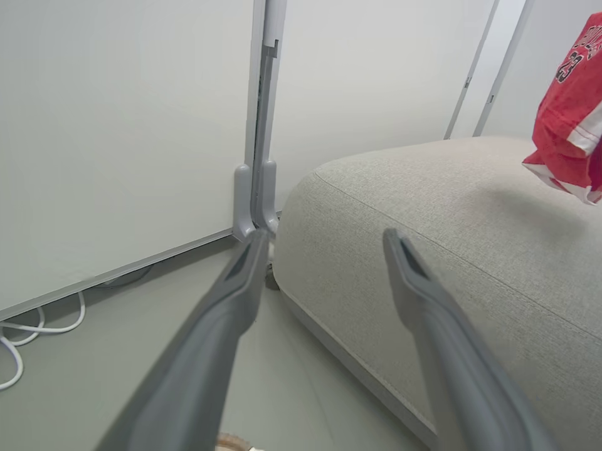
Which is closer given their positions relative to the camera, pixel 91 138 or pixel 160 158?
pixel 91 138

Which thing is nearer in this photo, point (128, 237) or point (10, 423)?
point (10, 423)

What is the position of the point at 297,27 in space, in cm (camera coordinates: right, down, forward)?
(-0.6, -40.9, 61.5)

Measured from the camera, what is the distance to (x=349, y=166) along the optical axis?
1.585 feet

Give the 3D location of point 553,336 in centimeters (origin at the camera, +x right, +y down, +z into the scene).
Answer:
(23.3, 10.4, 25.4)

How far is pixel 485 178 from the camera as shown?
0.454 metres

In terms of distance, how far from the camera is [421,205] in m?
0.381

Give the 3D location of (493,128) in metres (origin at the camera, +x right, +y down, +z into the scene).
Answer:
(0.833, -0.424, 1.215)

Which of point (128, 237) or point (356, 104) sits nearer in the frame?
point (128, 237)

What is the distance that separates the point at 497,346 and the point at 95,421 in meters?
0.539

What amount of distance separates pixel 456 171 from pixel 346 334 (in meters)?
0.311

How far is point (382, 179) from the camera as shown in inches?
17.23

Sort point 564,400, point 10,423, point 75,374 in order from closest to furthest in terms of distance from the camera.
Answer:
point 564,400
point 10,423
point 75,374

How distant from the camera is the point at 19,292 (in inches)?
19.98

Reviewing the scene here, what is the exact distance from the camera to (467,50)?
112.2cm

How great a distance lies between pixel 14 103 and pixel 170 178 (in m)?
0.240

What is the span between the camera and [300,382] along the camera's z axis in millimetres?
535

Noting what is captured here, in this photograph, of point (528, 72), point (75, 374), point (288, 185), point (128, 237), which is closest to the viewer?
point (75, 374)

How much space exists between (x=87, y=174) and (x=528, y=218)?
0.637 metres

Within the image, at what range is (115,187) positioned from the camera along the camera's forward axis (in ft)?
1.754

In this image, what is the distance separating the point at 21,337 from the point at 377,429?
0.613m

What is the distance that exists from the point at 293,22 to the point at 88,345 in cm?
71.0

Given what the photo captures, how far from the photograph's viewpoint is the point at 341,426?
18.83 inches
